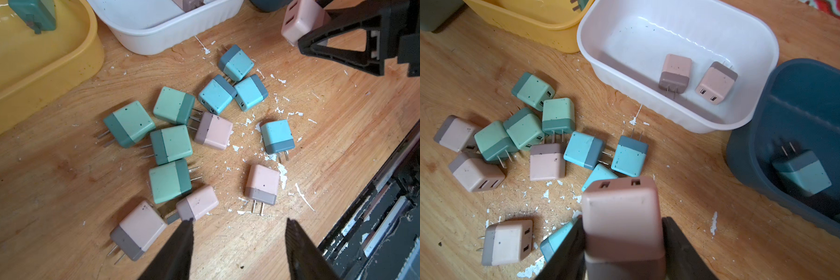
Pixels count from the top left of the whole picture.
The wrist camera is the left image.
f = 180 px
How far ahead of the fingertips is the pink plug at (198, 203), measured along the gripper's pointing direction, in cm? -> 8.9 centimeters ahead.
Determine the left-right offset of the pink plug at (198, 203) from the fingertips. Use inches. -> About 1.8 inches to the left, I think.
